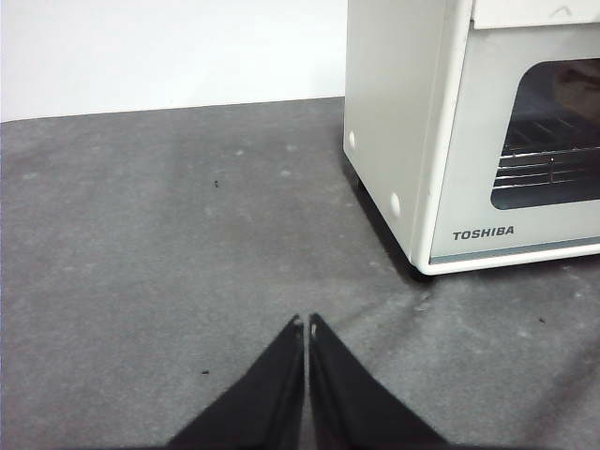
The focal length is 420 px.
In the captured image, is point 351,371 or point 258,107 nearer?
point 351,371

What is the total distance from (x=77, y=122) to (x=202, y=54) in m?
0.212

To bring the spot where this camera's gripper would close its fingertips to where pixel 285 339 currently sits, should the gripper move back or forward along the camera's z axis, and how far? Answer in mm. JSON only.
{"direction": "back", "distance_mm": 20}

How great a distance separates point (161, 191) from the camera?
0.446 meters

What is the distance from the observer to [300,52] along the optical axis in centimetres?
66.4

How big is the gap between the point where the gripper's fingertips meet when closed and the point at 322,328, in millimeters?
19

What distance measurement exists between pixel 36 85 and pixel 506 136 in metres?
0.668

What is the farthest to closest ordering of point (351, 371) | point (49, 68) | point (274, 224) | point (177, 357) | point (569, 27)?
point (49, 68) → point (274, 224) → point (177, 357) → point (569, 27) → point (351, 371)

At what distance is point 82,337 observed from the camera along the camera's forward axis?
0.277 m

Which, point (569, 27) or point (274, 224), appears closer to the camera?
point (569, 27)

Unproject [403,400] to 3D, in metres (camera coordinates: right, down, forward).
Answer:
(0.053, 0.096, 0.233)

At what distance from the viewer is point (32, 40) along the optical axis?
0.602m

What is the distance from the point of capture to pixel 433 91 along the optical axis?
0.224 meters

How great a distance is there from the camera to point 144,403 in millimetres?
235

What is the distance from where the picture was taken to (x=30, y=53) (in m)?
0.610

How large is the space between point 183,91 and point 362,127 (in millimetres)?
406

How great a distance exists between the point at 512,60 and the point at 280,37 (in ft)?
1.646

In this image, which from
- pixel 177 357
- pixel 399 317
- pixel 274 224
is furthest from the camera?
pixel 274 224

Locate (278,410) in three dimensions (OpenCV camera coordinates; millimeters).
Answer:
(-5, 36, 84)

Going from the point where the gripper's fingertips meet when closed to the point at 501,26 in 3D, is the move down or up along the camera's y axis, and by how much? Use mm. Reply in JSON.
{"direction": "up", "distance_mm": 122}

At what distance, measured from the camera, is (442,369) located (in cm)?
25.0

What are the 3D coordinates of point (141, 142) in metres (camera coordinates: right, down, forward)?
(-0.219, -0.110, 0.564)

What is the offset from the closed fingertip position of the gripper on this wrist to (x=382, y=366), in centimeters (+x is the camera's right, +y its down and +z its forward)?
(4.4, 5.4, 13.0)

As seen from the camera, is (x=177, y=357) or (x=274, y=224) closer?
(x=177, y=357)

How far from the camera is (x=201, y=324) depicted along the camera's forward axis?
0.933 ft

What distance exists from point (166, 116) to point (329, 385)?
63.7cm

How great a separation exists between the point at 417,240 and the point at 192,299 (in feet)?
0.532
